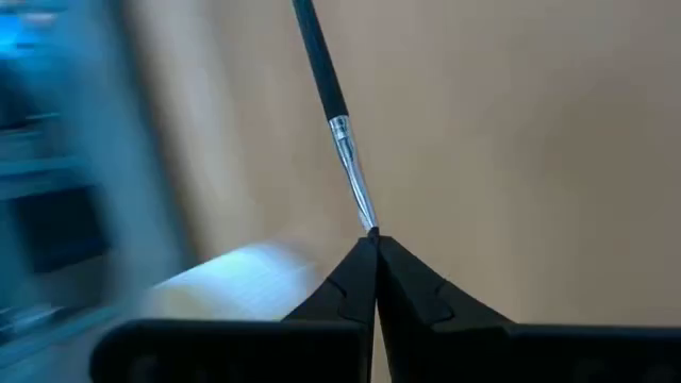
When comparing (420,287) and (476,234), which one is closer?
(420,287)

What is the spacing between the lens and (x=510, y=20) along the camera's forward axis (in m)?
0.189

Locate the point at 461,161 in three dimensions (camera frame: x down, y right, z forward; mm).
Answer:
(-21, 75, 219)

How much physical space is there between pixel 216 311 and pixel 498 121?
236mm

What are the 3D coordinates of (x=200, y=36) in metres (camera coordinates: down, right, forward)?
(-0.143, -0.130, 0.310)

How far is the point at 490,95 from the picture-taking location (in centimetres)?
20.2

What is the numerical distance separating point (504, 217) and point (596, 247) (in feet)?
0.162

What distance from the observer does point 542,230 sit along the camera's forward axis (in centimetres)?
20.4

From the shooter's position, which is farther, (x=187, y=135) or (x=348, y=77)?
(x=187, y=135)

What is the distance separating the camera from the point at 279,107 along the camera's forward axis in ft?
0.928

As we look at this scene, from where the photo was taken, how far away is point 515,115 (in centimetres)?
19.8

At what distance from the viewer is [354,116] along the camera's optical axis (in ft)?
0.820

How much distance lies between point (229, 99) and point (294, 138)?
79 mm

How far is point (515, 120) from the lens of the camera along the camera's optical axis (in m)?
0.198

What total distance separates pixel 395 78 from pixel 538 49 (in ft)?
0.275

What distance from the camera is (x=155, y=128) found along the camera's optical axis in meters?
0.373

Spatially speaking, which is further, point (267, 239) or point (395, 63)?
point (267, 239)

